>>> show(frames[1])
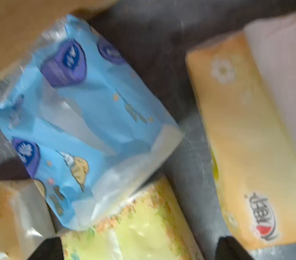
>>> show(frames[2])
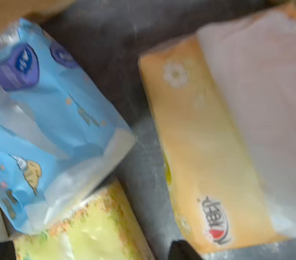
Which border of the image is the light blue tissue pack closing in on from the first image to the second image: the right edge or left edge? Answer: Left edge.
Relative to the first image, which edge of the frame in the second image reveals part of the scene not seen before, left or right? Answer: Right.
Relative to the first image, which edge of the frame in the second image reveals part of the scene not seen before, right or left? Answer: Right.
